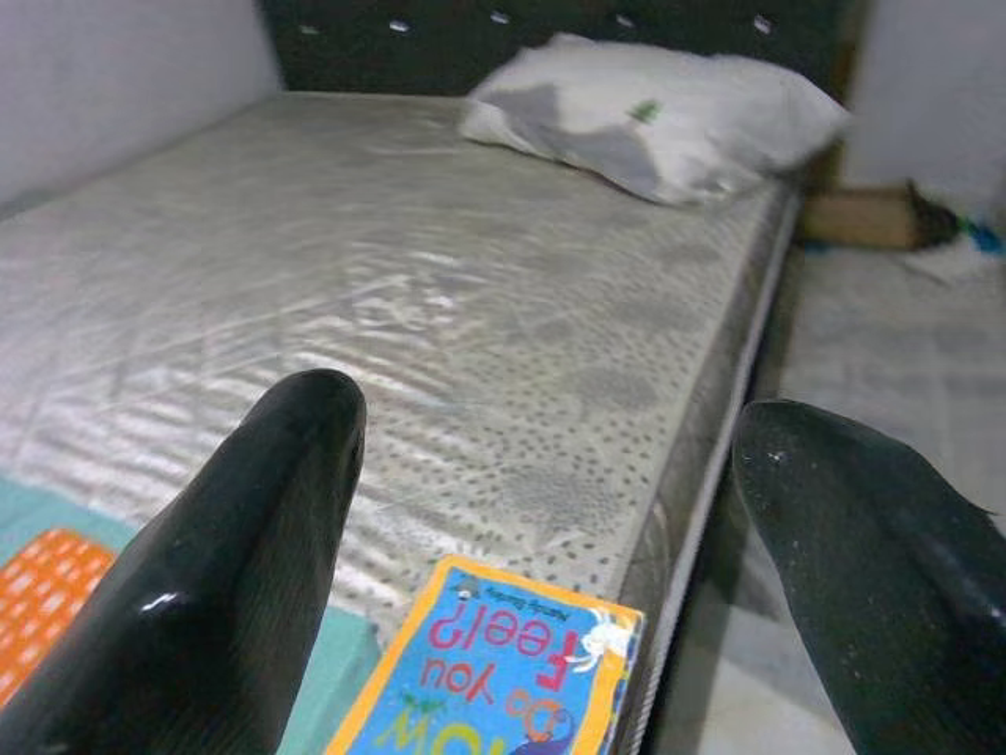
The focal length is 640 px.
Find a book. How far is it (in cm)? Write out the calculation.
Location: (505, 661)
Edges: (385, 652), (614, 720)
Size in pixels = √((614 - 385)² + (720 - 652)²) = 239 px
Real size ≈ 17.0 cm
Depth = focal length × real size / size in pixels = 640 × 17.0 / 239 = 45.5 cm
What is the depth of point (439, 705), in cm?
43.7
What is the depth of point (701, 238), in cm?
92.4
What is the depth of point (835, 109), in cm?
105.6
